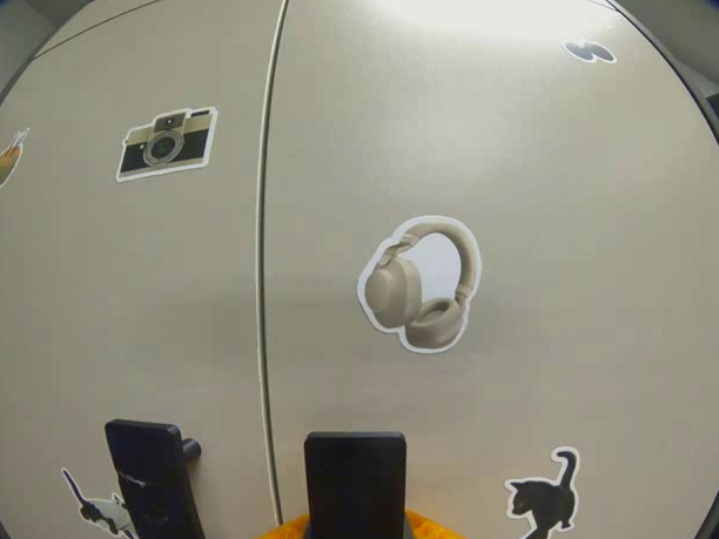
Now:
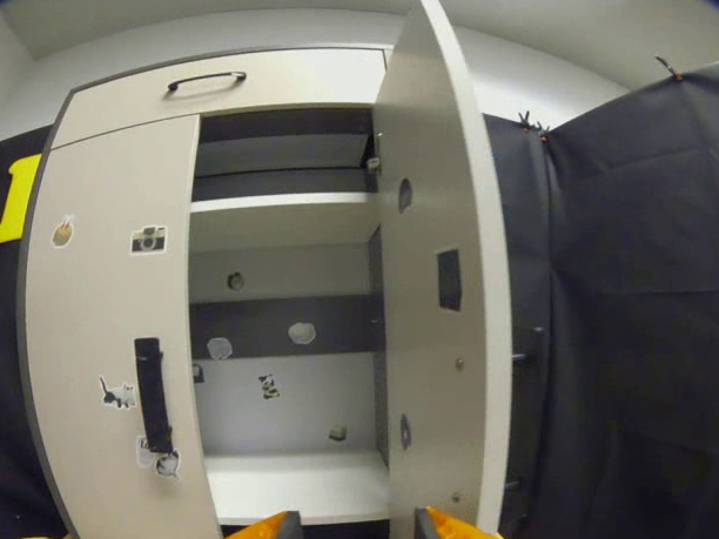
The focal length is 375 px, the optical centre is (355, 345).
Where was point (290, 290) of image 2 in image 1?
hidden
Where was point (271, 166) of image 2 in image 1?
hidden
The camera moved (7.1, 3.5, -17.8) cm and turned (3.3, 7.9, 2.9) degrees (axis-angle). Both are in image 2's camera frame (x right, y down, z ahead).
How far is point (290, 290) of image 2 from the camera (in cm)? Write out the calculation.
Match in image 1: hidden, so can't triangulate
Estimated depth: about 67.6 cm
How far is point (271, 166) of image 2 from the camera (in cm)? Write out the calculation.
Match in image 1: hidden, so can't triangulate
Estimated depth: about 63.4 cm
